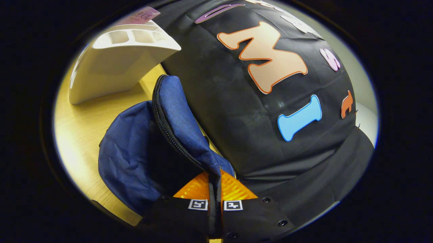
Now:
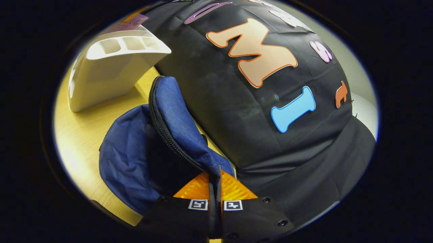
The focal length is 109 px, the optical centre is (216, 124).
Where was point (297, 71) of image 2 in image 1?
[306, 79]
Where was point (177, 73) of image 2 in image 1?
[184, 72]
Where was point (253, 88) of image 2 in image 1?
[262, 94]
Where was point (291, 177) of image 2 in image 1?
[291, 185]
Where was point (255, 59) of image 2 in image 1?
[266, 64]
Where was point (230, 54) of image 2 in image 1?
[241, 56]
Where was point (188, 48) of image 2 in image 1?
[197, 48]
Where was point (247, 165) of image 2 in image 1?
[248, 172]
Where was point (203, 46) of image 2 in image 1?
[213, 46]
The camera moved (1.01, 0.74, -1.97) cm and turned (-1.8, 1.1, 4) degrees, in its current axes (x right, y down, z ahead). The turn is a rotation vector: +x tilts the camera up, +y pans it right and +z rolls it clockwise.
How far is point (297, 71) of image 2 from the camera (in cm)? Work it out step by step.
In image 1: (306, 79)
Lens distortion: too large to triangulate
Depth by eye ≈ 35.3 cm
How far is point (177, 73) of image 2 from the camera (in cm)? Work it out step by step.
In image 1: (184, 72)
Lens distortion: too large to triangulate
Depth by eye ≈ 43.6 cm
